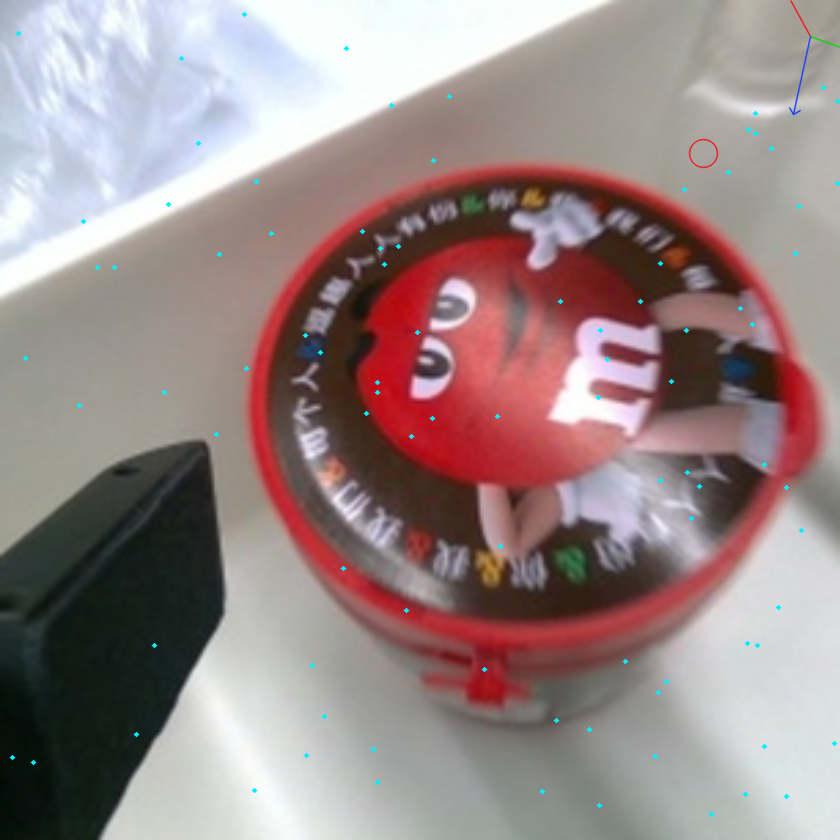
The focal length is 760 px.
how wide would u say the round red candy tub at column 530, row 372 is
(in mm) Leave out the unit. 64
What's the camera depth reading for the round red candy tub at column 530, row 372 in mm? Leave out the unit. 88
